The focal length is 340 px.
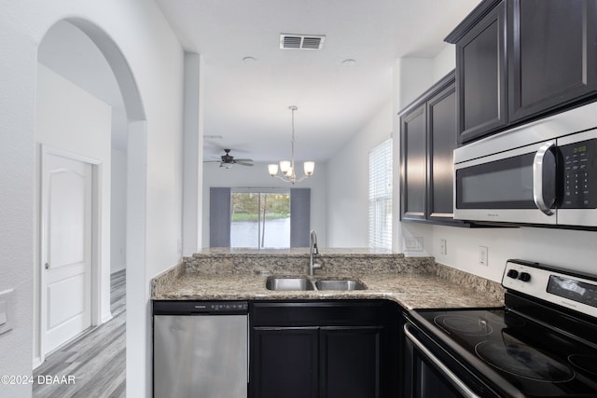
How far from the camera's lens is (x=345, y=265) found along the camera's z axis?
8.74ft

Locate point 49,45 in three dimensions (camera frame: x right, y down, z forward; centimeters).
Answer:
(-184, -114, 250)

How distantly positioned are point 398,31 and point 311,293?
6.02ft

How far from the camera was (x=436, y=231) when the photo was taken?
104 inches

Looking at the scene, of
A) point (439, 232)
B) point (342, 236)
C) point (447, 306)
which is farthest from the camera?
point (342, 236)

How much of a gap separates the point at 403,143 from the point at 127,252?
6.72 ft

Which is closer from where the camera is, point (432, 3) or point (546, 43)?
point (546, 43)

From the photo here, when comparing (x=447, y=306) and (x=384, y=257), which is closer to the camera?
(x=447, y=306)

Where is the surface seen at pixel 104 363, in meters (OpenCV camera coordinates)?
(-1.75, 1.49, 3.03)

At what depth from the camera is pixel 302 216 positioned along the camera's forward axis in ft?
27.5

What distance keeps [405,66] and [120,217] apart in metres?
6.51

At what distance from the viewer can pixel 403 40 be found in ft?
7.89

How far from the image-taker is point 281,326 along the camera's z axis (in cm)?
203

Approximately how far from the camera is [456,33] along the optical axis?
1695mm

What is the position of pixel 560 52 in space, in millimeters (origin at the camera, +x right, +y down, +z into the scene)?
(849, -475, 1092)

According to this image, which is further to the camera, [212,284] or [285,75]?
[285,75]

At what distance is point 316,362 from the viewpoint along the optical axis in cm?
202

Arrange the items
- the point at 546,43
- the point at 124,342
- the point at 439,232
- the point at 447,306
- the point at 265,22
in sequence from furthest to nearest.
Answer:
the point at 124,342, the point at 439,232, the point at 265,22, the point at 447,306, the point at 546,43

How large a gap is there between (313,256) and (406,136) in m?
1.17

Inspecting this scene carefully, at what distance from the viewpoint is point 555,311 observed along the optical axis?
56.7 inches

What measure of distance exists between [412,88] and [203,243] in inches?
263

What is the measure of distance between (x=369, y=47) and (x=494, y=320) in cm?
196

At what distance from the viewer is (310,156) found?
748cm
